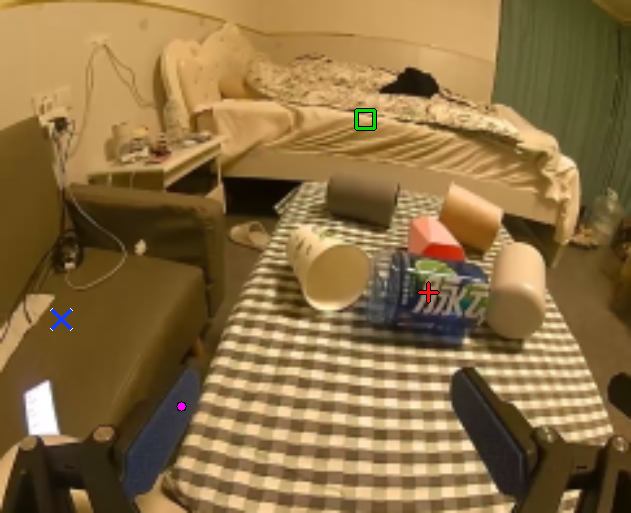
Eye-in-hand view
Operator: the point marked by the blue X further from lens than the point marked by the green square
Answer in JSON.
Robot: {"estimate": false}
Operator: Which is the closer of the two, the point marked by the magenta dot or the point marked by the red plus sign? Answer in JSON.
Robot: {"estimate": "point marked by the magenta dot"}
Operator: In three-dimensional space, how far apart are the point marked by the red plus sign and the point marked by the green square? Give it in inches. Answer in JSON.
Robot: {"estimate_in": 45.8}
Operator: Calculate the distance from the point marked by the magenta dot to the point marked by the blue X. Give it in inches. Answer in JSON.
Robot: {"estimate_in": 26.7}
